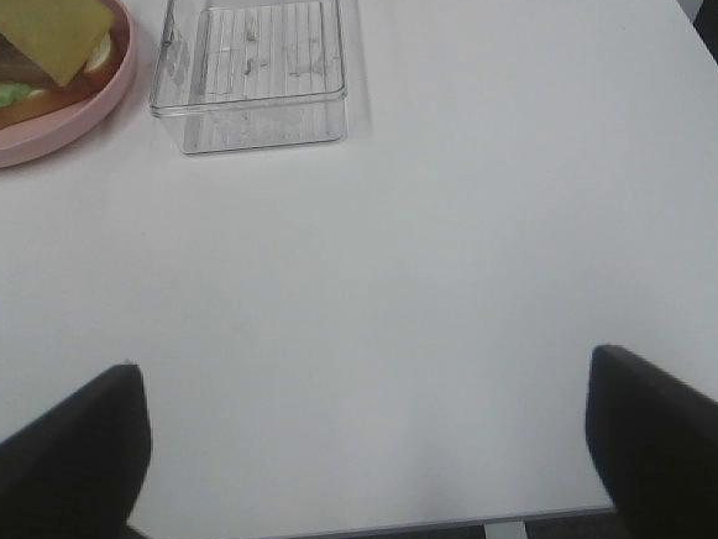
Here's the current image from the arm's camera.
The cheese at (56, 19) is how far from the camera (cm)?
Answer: 44.7 cm or so.
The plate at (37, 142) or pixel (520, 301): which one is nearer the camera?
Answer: Looks like pixel (520, 301).
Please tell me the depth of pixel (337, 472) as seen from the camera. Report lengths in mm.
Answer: That's 323 mm.
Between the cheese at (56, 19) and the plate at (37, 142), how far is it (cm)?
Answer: ~9.6 cm
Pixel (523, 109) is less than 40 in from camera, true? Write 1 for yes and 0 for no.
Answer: 1
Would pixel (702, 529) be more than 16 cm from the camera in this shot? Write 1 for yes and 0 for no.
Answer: 0
